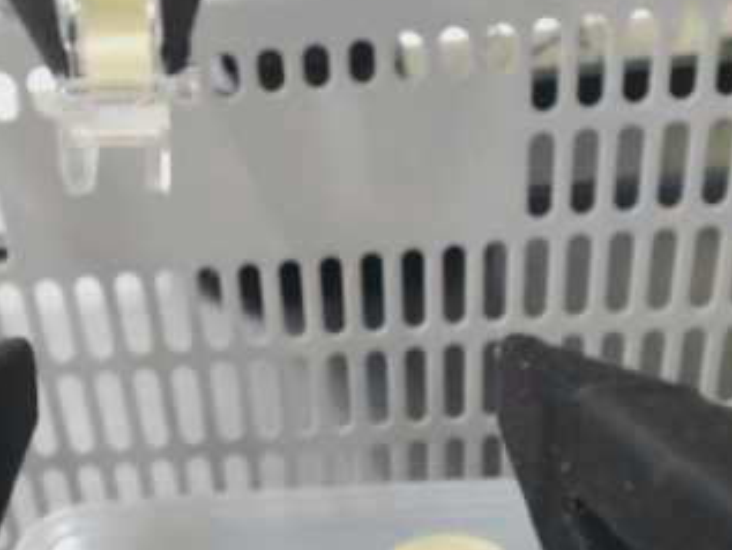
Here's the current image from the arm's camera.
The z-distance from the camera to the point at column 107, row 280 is 0.53 m.
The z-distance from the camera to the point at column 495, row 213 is 0.52 m.
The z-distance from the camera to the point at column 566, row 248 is 0.53 m.
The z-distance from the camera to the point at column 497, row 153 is 0.51 m.
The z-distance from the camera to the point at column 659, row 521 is 0.12 m.
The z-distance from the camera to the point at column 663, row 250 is 0.59 m.
